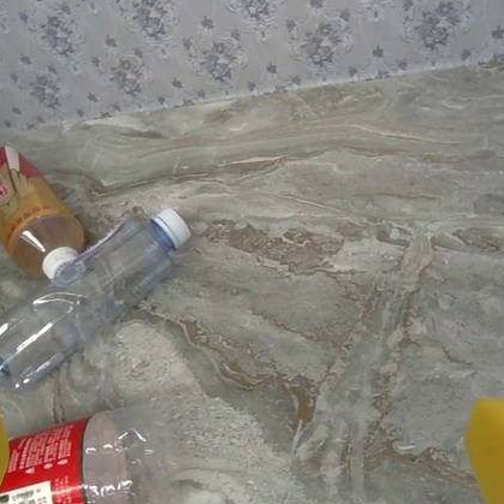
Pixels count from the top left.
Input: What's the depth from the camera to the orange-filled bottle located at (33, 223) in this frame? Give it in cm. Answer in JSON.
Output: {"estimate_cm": 39.1}
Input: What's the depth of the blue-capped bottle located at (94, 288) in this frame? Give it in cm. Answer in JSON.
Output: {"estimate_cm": 35.6}
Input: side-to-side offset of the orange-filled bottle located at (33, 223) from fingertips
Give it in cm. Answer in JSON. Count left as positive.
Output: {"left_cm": 16.5}
